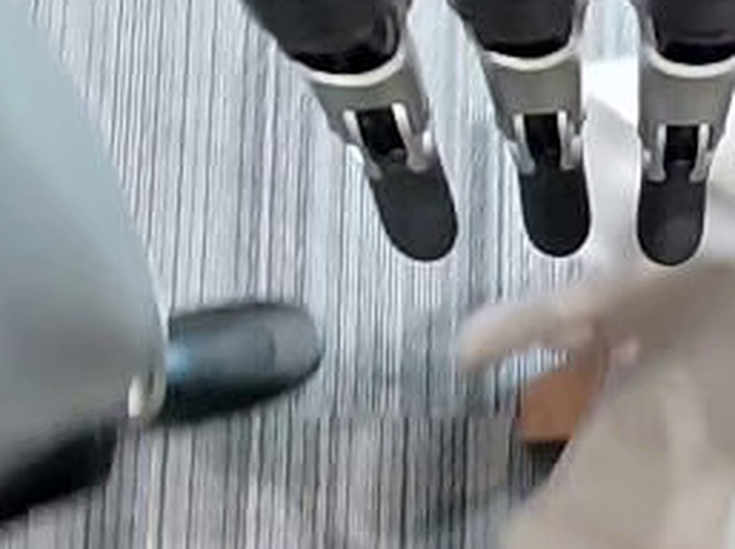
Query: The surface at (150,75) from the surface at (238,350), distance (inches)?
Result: It comes to 8.0 in.
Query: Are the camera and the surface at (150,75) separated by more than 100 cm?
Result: no
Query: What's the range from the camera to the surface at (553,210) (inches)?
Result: Its depth is about 6.8 in.
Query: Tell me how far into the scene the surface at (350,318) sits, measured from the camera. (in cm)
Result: Its depth is about 63.1 cm.
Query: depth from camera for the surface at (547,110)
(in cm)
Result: The depth is 15.0 cm.
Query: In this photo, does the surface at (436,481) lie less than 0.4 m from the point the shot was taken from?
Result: no
